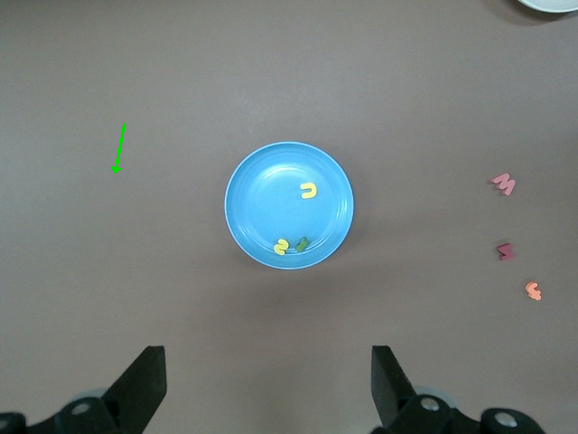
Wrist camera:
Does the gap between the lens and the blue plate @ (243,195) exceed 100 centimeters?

no

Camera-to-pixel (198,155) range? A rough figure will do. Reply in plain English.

About 55 centimeters.

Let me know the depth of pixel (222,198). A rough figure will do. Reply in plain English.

It's 56 centimeters away.

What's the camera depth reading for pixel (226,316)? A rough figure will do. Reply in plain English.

I'd estimate 59 centimeters.

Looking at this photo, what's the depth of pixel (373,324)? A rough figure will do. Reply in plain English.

59 centimeters or so.

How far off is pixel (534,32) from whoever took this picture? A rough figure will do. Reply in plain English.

Depth: 52 centimeters.

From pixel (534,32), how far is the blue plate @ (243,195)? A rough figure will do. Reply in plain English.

Roughly 50 centimeters in a straight line.

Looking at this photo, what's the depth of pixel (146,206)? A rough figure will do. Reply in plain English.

Approximately 56 centimeters.

